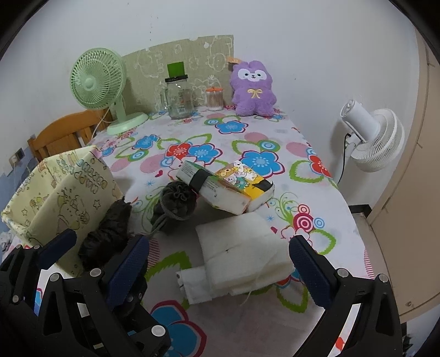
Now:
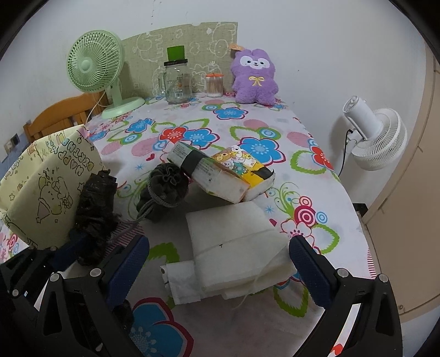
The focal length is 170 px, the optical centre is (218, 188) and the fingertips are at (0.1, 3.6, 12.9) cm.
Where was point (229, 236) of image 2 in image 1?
[234, 242]
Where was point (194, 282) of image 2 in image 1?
[205, 284]
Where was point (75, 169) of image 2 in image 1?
[90, 187]
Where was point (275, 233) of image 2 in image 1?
[275, 239]
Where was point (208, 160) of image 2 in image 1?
[213, 178]
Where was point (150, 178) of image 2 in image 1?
[162, 195]
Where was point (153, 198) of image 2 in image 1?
[166, 213]
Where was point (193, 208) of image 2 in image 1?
[202, 221]
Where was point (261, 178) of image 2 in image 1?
[262, 191]
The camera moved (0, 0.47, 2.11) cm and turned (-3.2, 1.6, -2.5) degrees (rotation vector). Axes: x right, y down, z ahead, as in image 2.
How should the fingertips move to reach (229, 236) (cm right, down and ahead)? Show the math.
Same point in image 1: (234, 242)
Lens distortion: small
Corrected for the turn = (234, 242) rotated by (3.2, -1.6, 2.5) degrees = (227, 232)
Shift in y = 232 - 236 = -4 px, too small to triangulate
Depth by eye ~ 12.3 cm
Right of the camera = (x - centre x) * depth / focal length = (229 - 218) * 12.3 / 170 = 0.8 cm
Down from the camera = (y - centre y) * depth / focal length = (236 - 188) * 12.3 / 170 = 3.5 cm
From the fingertips = (right, down, depth) - fingertips = (0.8, 3.5, 12.3) - (0.1, 3.6, 12.9) = (0.7, -0.1, -0.6) cm
Would the fingertips close on that exact spot? yes
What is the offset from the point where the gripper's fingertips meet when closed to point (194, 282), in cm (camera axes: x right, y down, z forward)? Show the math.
Same point in image 1: (205, 284)
Lens distortion: too large to triangulate
Depth by eye ~ 11.3 cm
Right of the camera ~ -1.8 cm
Down from the camera ~ 7.1 cm
From the fingertips = (right, down, depth) - fingertips = (-1.8, 7.1, 11.3) - (0.1, 3.6, 12.9) = (-1.9, 3.5, -1.6) cm
Would the fingertips close on that exact spot? no
